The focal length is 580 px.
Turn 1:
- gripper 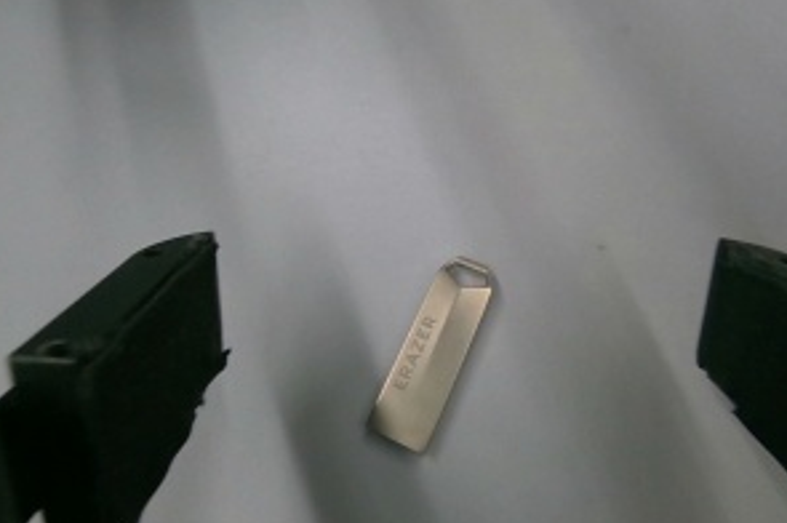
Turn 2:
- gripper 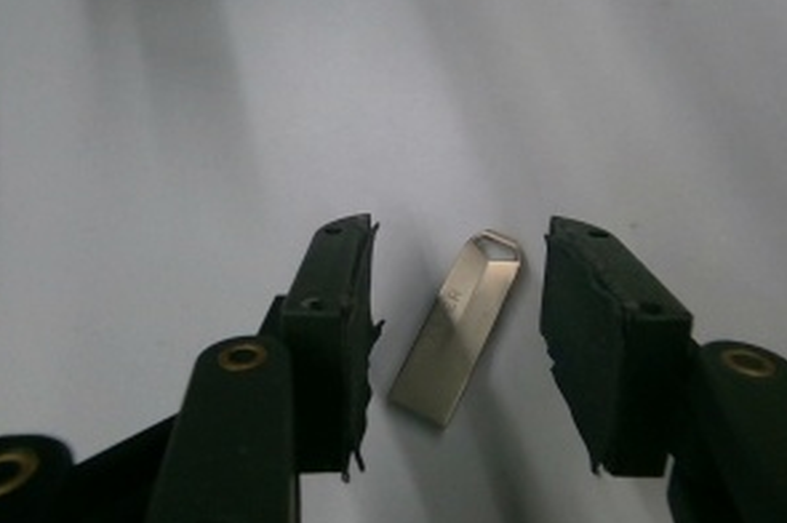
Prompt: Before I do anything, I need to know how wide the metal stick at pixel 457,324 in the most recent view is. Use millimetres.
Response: It measures about 12 millimeters.

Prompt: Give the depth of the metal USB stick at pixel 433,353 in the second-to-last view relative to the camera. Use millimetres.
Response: Its depth is about 115 millimeters.

